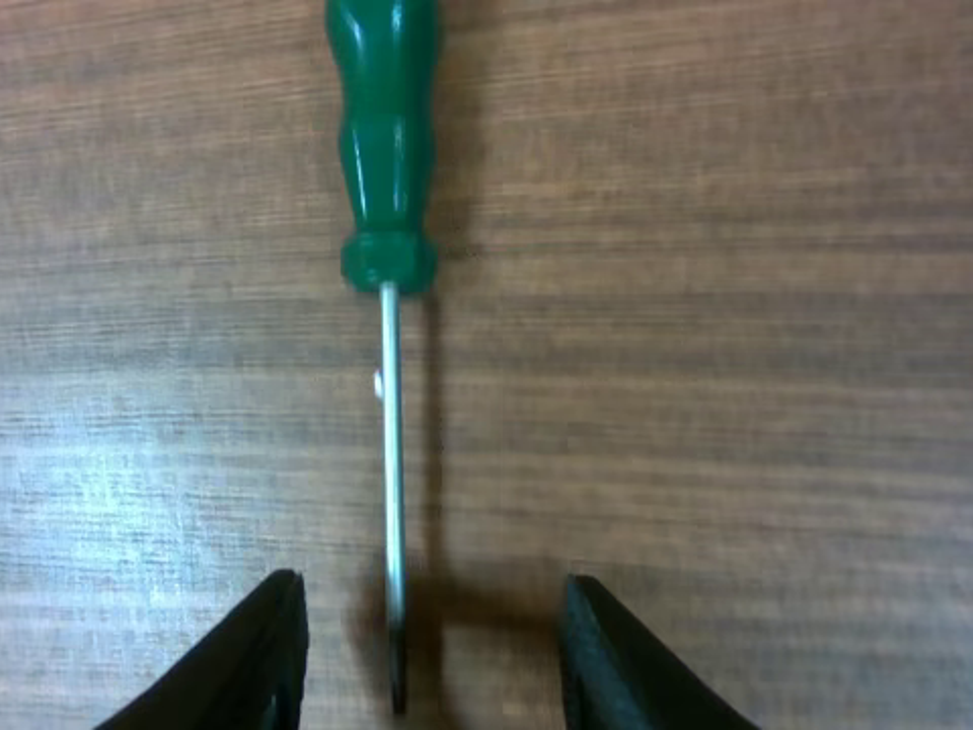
Along its own axes, the gripper should go toward the green-handled screwdriver located at (386, 31) by 0.008 m to the left and 0.076 m up.
For the fingertips to be even with the green-handled screwdriver located at (386, 31), the arm must advance 0.052 m.
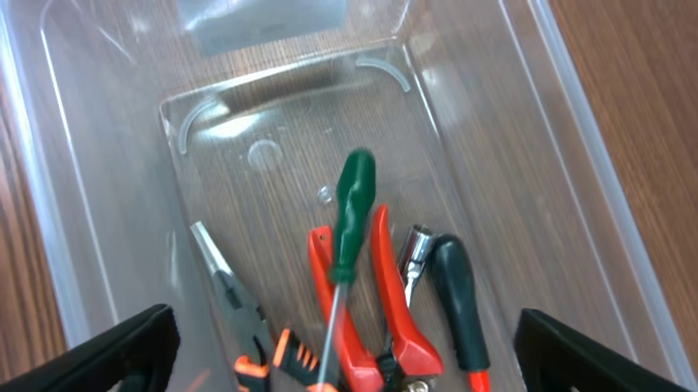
Along its own axes, the gripper should go toward the pliers located at (374, 374) by 0.015 m to the right and 0.089 m down.
For the fingertips to be even with the green-handled screwdriver located at (357, 179), the arm must advance 0.104 m.
